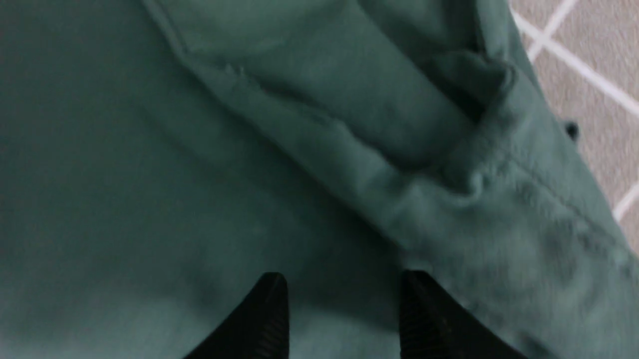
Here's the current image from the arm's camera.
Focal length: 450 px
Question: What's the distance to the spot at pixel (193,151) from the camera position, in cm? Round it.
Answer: Approximately 13 centimetres.

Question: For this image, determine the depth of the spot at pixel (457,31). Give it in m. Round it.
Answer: I'd estimate 0.13 metres.

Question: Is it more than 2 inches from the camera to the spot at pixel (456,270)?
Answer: yes

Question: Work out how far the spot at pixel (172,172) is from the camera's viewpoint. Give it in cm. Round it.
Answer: Estimated at 13 centimetres.

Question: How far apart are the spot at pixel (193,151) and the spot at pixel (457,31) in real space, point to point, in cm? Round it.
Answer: Just about 8 centimetres.

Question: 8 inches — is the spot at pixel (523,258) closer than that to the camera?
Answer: yes

